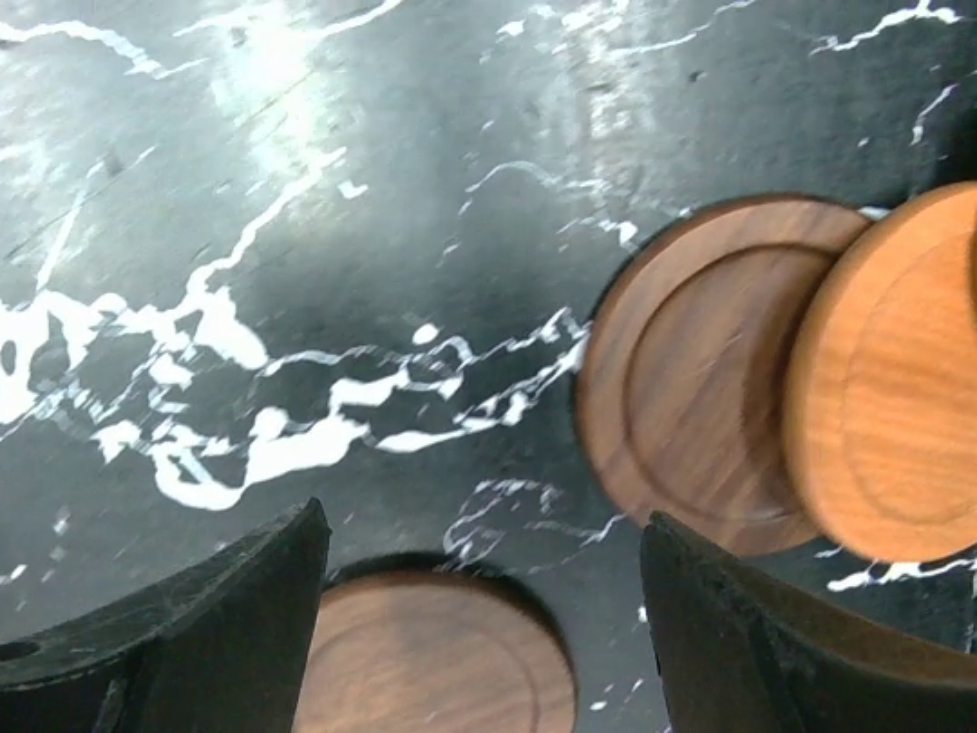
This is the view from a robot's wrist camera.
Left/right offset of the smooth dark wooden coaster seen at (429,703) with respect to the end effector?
14 mm to the left, roughly.

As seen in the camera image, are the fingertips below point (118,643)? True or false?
False.

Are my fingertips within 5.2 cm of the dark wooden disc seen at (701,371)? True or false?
false

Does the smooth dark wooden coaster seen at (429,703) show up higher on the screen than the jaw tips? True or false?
False.

